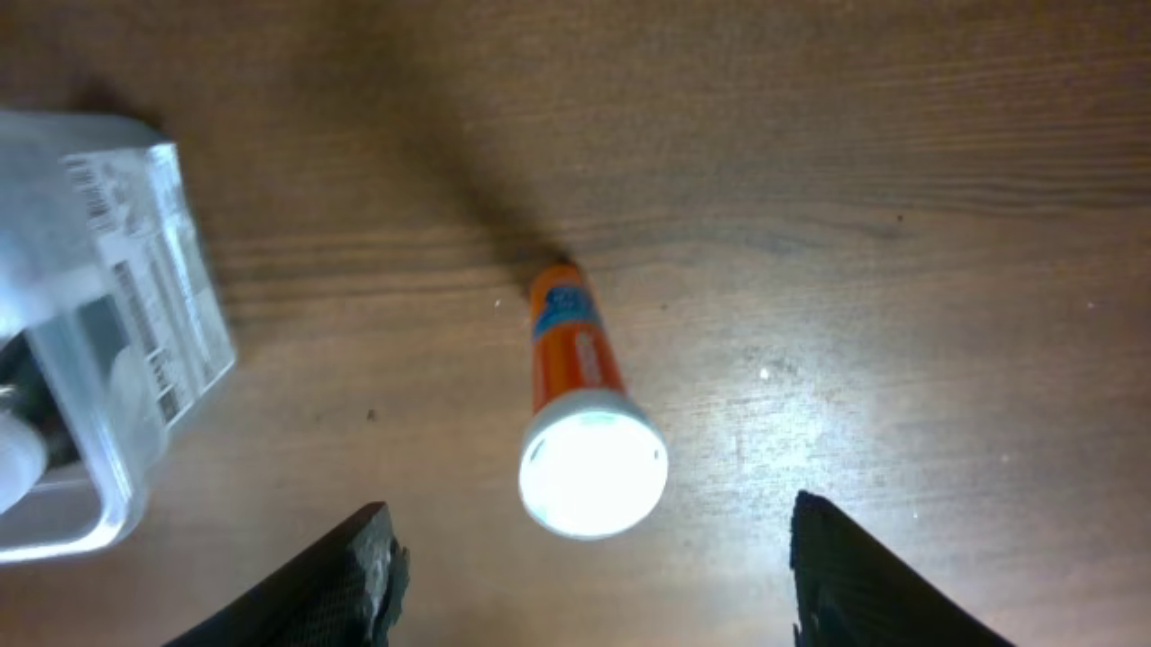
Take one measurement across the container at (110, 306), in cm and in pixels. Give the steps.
Actual size ~ 14.2 cm
Edges: (117, 117), (117, 540)
Apparent size = 540 - 117 = 423 px
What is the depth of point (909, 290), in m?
0.271
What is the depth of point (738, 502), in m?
0.308
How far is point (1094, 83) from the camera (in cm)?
24.3
